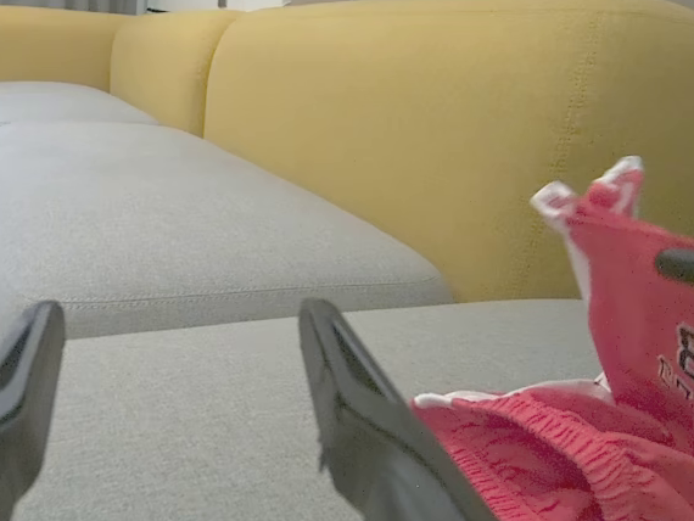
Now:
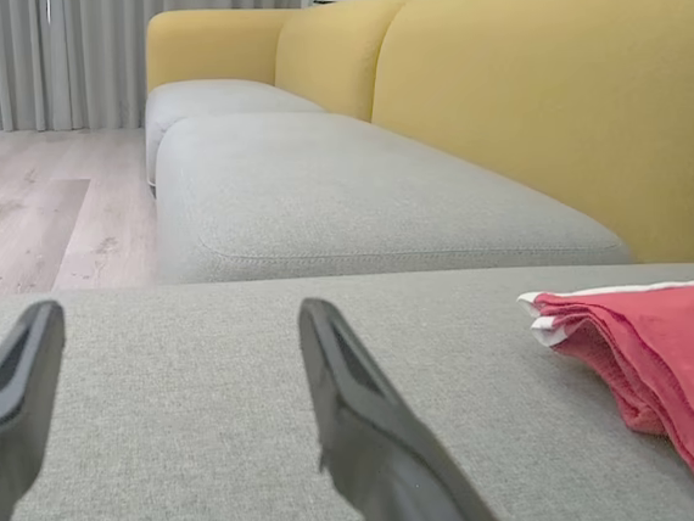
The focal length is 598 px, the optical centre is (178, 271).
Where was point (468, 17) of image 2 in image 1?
[294, 38]
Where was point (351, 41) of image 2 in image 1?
[182, 54]
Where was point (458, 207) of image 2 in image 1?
[287, 239]
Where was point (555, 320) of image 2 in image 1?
hidden
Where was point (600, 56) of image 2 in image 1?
[417, 86]
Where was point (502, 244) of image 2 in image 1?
[330, 279]
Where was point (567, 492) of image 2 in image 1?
out of view
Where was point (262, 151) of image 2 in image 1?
[85, 168]
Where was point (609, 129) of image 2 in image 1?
[426, 159]
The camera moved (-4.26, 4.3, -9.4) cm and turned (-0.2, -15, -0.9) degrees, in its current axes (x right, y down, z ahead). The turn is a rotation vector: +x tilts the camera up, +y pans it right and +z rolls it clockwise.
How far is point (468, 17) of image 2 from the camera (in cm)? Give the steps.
Match in image 1: (294, 38)
Lens distortion: small
Without the rotation = (294, 38) rotated by (0.2, 15, 0.9) degrees = (474, 17)
Shift in x = 474 − 468 = 6 px, too small to triangulate
Estimated depth ≈ 119.3 cm
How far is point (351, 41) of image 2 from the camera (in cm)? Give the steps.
Match in image 1: (182, 54)
Lens distortion: small
Without the rotation = (182, 54) rotated by (0.2, 15, 0.9) degrees = (346, 45)
Shift in x = 346 − 351 = -5 px, too small to triangulate
Estimated depth ≈ 177.1 cm
